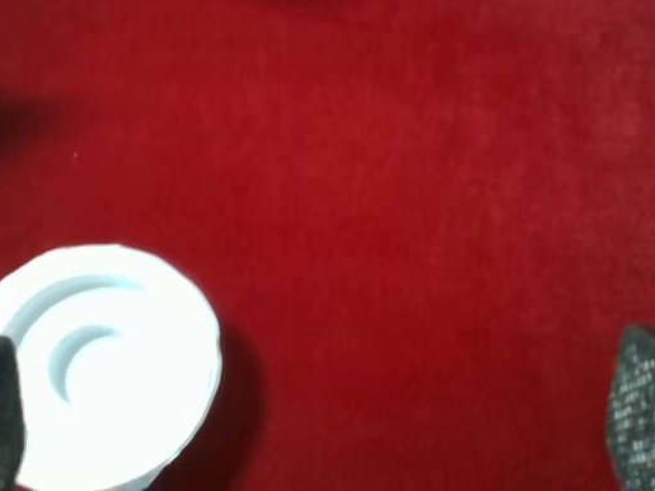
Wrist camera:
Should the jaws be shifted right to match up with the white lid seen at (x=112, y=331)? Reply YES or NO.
NO
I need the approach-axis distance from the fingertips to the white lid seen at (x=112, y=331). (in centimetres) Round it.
19
